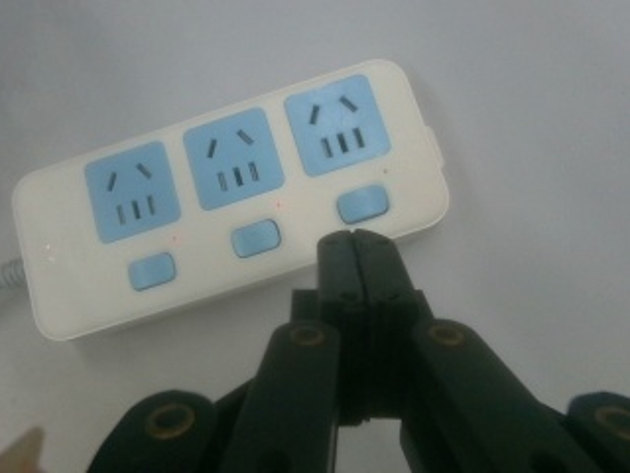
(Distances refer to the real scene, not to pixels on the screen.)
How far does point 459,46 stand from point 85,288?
7.55 inches

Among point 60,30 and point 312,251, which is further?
point 60,30

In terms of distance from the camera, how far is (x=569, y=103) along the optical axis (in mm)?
190

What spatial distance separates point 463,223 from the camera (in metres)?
0.186

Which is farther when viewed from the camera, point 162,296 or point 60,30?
point 60,30

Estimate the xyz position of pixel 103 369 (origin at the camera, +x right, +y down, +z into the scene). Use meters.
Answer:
(-0.094, 0.059, 0.189)

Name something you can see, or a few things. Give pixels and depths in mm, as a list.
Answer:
- end switch (363, 203): 159 mm
- power strip (233, 198): 163 mm

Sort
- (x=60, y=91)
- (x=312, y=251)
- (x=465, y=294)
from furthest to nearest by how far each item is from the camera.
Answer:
(x=60, y=91), (x=465, y=294), (x=312, y=251)

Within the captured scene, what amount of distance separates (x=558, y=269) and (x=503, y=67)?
93 millimetres

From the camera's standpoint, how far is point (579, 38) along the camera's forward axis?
0.193 m

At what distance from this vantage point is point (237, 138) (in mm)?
166

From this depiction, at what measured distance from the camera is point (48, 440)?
18.6 centimetres

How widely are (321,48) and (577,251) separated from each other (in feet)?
0.478

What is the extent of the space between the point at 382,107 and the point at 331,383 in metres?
0.127

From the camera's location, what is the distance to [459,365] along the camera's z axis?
0.065m

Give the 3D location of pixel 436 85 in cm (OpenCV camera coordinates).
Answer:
(5.5, -6.9, 19.5)

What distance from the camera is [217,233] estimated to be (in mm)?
162

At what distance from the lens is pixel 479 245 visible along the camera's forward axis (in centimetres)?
18.4
